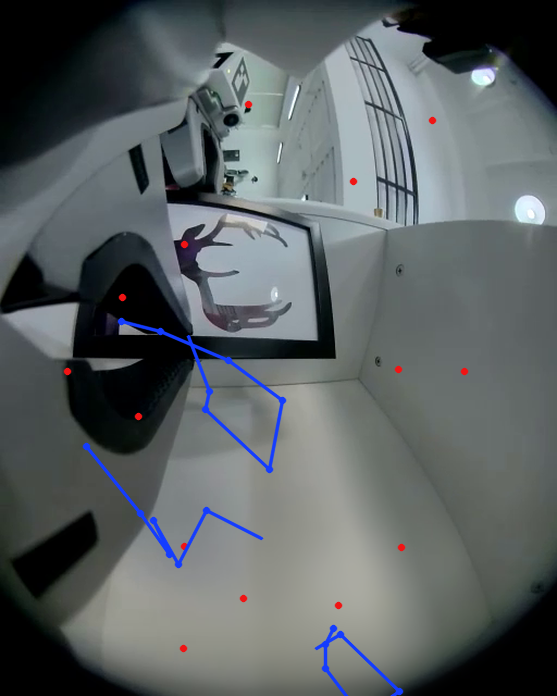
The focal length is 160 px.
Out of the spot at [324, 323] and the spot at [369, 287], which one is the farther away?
the spot at [369, 287]
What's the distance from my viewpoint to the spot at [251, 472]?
6 in
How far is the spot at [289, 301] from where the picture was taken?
5 in
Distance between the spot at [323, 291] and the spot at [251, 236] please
3 in
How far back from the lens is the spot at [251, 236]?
5 in
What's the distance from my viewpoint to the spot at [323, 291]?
5 in
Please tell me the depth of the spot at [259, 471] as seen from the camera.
6 in
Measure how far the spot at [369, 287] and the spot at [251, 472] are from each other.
11 in
